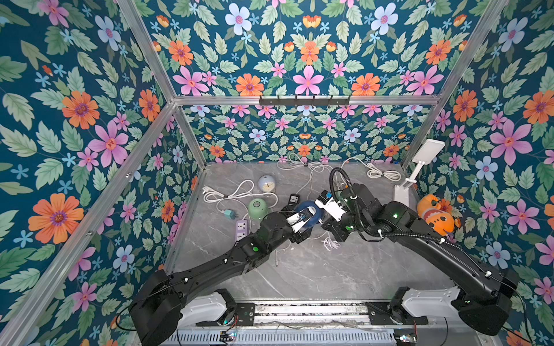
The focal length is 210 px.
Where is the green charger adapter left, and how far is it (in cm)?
(230, 214), 97.6 cm
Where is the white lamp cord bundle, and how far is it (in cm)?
(374, 172), 117.3 cm
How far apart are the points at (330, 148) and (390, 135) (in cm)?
32.1
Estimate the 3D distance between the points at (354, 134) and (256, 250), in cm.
81.7
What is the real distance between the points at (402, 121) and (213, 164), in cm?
105.5
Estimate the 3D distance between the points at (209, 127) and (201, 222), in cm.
47.6
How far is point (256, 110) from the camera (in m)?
1.008
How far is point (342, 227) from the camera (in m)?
0.603
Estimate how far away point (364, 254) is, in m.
0.896
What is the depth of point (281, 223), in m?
0.590
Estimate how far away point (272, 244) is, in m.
0.622
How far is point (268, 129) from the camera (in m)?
1.093
